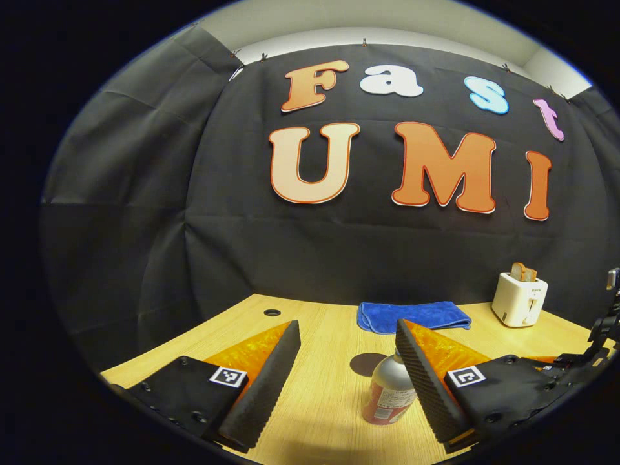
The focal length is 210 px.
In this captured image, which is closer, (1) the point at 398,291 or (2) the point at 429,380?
(2) the point at 429,380

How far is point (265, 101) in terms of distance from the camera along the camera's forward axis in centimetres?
65.9

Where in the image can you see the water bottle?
(389, 392)

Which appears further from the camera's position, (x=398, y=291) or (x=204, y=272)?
(x=204, y=272)

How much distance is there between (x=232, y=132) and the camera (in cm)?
68.5

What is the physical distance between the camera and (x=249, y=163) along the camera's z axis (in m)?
0.675

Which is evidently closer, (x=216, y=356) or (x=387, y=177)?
(x=216, y=356)

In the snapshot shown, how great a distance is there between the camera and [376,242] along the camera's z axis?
57.7cm

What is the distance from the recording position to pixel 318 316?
0.555 metres

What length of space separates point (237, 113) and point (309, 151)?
0.405 meters

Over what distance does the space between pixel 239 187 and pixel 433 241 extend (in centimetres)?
66.9

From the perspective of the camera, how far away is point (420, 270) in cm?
55.7

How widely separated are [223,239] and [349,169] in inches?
20.01

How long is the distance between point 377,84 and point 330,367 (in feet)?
3.122

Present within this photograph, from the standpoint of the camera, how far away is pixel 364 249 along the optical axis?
0.588 metres

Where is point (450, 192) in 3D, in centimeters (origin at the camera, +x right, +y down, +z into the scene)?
(41.0, -13.9, 49.8)

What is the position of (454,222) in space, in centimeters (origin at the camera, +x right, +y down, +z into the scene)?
(43.1, -3.7, 51.2)

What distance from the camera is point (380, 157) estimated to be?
548mm
